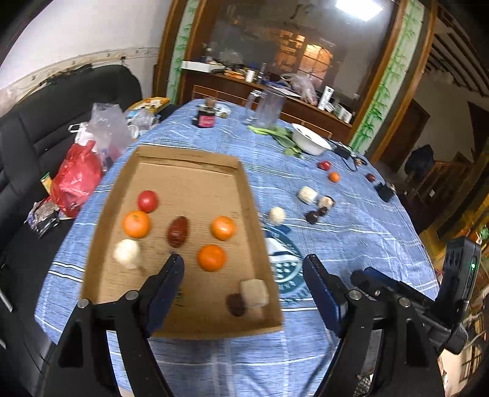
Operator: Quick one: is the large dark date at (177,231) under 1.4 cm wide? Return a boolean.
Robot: False
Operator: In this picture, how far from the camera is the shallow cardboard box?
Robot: Roughly 34.6 cm
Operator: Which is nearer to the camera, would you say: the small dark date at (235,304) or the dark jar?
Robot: The small dark date
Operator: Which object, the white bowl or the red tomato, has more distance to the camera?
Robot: The white bowl
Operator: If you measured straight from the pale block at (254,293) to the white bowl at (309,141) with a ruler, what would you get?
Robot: Roughly 48.2 cm
